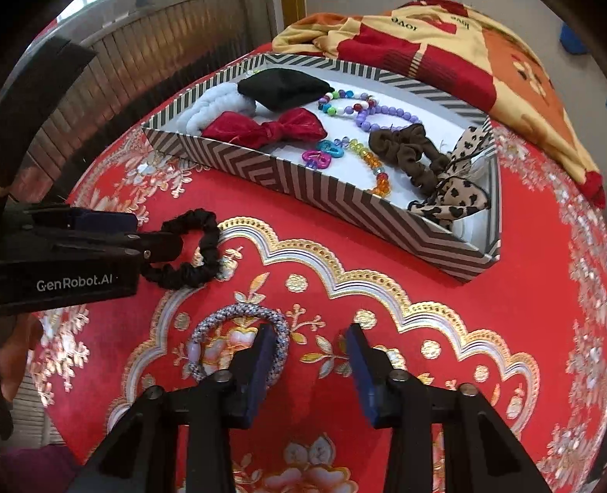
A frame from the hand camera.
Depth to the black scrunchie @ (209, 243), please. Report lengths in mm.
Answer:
about 146 millimetres
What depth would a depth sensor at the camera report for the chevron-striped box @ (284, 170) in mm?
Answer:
about 142 millimetres
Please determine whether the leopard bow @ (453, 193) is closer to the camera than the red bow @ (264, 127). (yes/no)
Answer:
yes
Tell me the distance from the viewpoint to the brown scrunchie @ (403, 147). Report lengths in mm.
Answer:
about 162 millimetres
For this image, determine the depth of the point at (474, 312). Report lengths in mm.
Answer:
about 122 millimetres
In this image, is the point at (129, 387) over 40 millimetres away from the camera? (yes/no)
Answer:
yes
